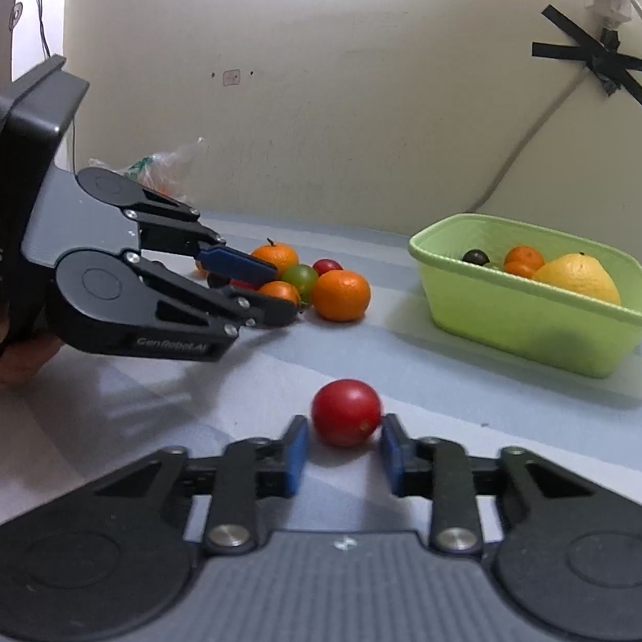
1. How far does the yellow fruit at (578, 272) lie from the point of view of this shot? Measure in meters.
I'd estimate 0.200 m.
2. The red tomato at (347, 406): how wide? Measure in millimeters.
The red tomato at (347, 406): about 27 mm.
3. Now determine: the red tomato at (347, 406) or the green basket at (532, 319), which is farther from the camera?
My answer is the green basket.
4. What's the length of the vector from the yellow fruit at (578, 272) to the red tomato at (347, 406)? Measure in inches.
Close to 6.5 in.
